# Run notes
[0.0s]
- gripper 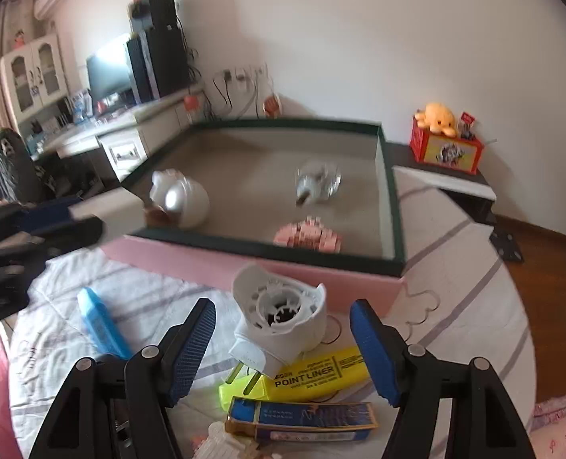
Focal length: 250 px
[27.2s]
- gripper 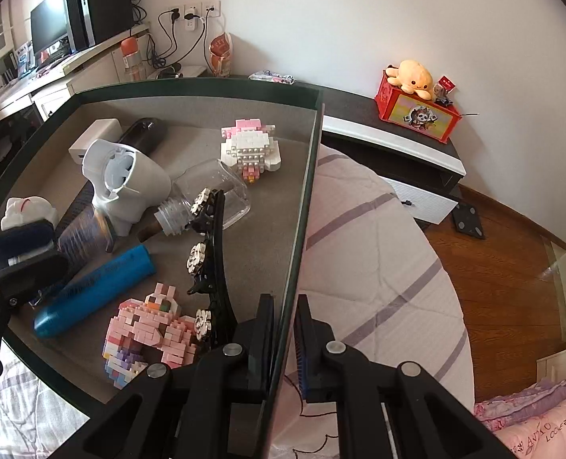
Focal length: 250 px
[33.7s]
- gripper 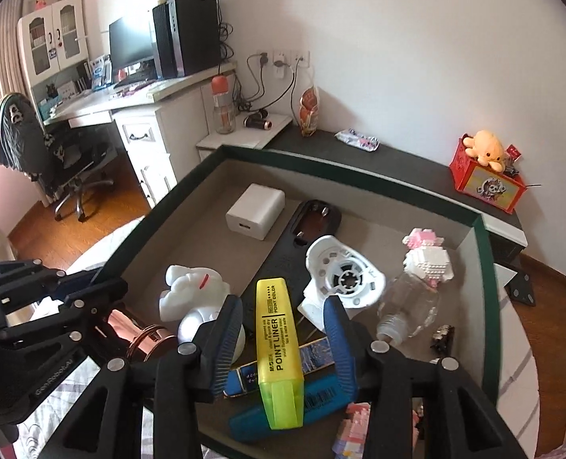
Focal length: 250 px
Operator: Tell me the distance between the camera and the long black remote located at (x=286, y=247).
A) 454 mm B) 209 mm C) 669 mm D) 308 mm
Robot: B
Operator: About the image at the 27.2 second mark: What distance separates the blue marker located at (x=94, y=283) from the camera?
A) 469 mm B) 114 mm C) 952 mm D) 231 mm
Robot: B
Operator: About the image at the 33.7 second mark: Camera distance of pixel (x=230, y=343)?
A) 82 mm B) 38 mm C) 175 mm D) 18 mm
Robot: A
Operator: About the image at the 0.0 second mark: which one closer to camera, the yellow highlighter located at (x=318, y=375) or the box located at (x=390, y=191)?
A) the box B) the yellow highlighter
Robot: B
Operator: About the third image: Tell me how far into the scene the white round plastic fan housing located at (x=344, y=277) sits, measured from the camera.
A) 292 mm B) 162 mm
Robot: B
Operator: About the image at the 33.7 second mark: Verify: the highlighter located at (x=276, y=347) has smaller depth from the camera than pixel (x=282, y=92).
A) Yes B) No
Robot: A
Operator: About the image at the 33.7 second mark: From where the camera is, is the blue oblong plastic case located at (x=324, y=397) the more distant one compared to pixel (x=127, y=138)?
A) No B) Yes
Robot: A
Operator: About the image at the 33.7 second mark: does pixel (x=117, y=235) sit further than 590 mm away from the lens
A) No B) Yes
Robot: A
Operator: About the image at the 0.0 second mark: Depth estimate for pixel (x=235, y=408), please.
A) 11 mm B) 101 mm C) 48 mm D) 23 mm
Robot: B
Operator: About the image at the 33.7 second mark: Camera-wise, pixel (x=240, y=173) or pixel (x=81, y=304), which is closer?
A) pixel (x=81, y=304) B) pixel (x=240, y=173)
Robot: A
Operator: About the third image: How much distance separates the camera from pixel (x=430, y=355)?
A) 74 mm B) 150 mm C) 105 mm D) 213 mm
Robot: B
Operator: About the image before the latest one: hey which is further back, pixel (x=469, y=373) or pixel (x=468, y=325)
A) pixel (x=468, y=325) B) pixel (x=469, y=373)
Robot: A
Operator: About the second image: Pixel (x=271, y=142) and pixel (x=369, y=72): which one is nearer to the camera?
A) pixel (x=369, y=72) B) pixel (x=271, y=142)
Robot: B
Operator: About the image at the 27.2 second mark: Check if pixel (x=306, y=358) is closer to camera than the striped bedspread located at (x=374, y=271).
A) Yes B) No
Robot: A
